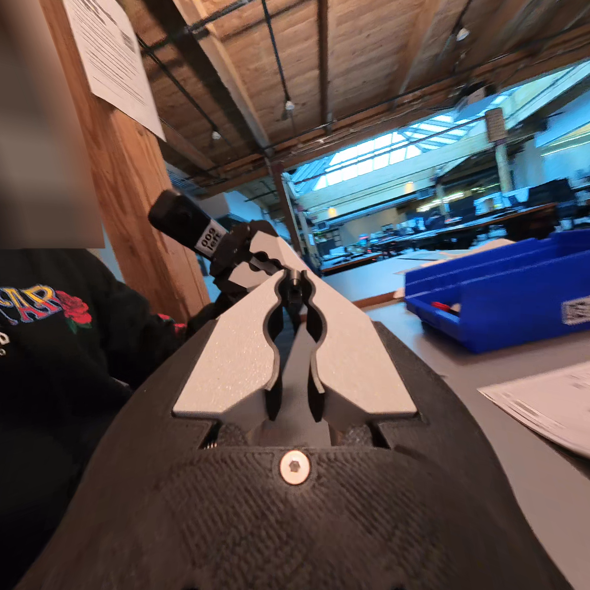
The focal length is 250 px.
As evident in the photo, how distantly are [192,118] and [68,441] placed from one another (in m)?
4.66

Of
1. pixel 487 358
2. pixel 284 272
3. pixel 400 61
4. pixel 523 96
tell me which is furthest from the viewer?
pixel 523 96

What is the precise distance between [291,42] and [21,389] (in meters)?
4.18

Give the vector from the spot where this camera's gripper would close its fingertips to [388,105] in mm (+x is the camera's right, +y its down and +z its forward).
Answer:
(1657, -3324, 4216)

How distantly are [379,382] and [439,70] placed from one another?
5.89 metres

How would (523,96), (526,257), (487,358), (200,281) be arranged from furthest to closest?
(523,96)
(200,281)
(526,257)
(487,358)

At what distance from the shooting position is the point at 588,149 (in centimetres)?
465.2

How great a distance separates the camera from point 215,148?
4.71m

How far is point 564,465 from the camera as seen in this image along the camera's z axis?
6.67 inches

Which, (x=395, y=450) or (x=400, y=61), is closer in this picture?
(x=395, y=450)

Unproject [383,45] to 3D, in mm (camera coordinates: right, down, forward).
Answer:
(1215, -3435, 3405)

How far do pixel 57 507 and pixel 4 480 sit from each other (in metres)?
0.05

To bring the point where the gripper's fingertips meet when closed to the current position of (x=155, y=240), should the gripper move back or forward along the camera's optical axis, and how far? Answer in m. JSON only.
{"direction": "forward", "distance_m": 0.581}

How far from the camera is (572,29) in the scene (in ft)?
12.57

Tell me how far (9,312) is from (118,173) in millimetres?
653

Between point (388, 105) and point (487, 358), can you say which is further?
point (388, 105)

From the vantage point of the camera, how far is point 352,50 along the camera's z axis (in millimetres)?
3360

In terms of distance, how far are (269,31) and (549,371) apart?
12.918 ft

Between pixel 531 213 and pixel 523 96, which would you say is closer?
pixel 531 213

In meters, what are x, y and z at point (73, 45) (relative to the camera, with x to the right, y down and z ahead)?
(-0.584, -0.660, 0.653)

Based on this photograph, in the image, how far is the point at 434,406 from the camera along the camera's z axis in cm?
6.5

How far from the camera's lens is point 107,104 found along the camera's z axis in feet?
2.32

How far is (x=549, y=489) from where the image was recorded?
0.519 feet

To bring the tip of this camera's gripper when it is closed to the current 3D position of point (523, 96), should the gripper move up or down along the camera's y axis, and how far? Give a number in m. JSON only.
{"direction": "up", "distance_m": 3.964}

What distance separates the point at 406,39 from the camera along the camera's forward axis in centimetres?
340.0

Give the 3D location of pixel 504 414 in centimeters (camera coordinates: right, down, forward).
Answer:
(19.0, 10.8, 22.4)

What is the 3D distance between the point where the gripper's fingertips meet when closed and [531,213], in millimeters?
3897
